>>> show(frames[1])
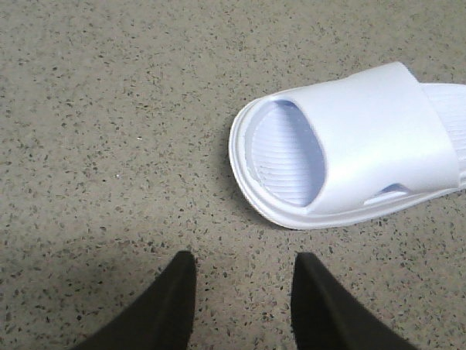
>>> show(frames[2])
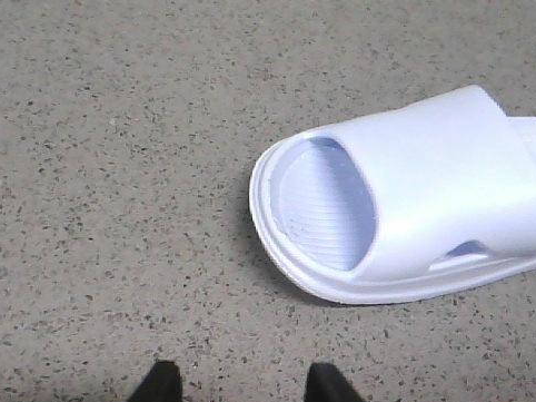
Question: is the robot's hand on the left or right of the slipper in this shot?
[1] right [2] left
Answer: 2

